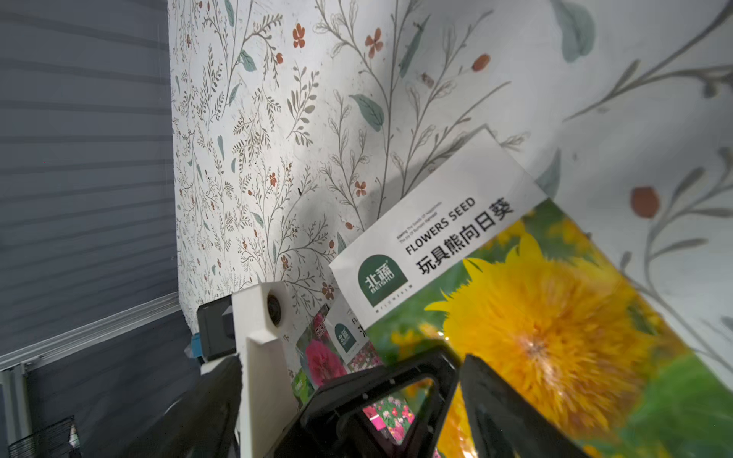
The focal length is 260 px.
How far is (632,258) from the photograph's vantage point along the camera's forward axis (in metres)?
0.103

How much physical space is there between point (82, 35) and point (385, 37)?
0.510m

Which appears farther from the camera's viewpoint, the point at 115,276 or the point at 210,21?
the point at 115,276

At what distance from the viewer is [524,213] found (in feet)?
0.405

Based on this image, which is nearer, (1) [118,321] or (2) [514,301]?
(2) [514,301]

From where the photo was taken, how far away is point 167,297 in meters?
0.856

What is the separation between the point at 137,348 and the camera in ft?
2.520

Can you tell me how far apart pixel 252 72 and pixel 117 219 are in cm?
55.9

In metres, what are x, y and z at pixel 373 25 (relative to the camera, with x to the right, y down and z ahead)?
(0.012, -0.116, 0.161)

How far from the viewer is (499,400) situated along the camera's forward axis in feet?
0.249

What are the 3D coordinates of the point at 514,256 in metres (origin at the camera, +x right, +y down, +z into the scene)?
(0.078, 0.015, 0.125)

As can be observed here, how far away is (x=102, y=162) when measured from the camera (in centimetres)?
49.7

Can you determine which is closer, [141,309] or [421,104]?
[421,104]

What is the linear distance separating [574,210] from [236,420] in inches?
6.00

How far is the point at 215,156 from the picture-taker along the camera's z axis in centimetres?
38.2

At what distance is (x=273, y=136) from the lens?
26.4 centimetres

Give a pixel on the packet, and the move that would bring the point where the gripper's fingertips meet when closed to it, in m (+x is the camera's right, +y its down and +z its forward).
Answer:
(535,337), offset (0.085, -0.001, 0.026)

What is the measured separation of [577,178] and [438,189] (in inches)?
2.34
